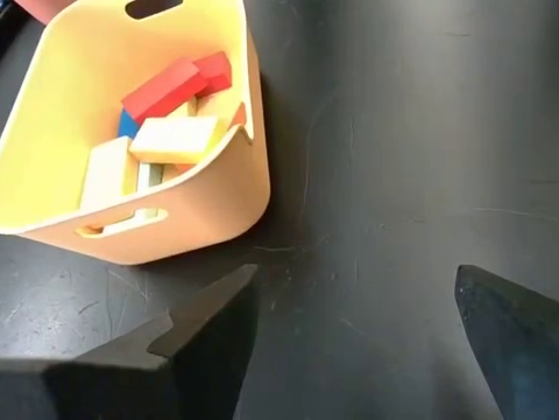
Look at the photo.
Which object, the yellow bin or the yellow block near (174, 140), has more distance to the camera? the yellow bin
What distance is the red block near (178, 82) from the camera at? 28.2 centimetres
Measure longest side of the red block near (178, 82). 6.0 centimetres
